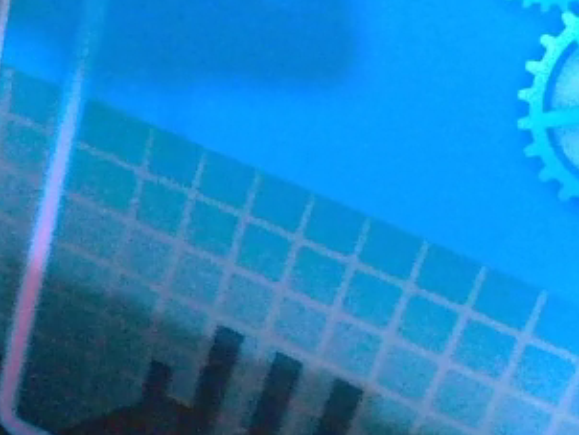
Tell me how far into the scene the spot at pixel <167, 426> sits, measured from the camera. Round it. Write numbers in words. fifty-two centimetres
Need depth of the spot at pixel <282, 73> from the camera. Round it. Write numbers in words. forty-five centimetres
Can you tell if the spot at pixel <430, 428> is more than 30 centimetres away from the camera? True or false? true
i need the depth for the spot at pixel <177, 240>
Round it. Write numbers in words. fifty centimetres
